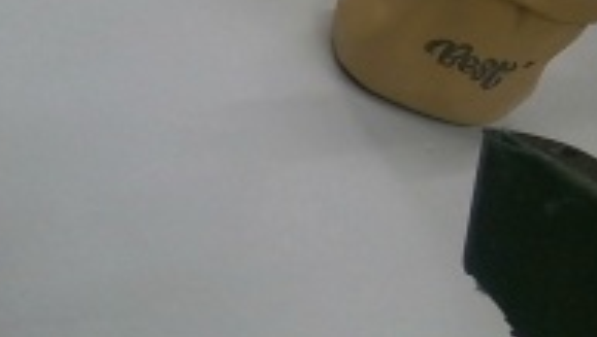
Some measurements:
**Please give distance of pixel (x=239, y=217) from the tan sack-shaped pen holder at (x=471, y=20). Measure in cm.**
11.0

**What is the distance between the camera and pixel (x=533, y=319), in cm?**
9.7

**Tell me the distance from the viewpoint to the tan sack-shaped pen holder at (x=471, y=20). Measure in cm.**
25.0

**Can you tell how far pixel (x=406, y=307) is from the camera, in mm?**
216

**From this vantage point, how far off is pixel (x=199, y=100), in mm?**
233

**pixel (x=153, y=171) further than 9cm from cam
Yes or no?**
yes

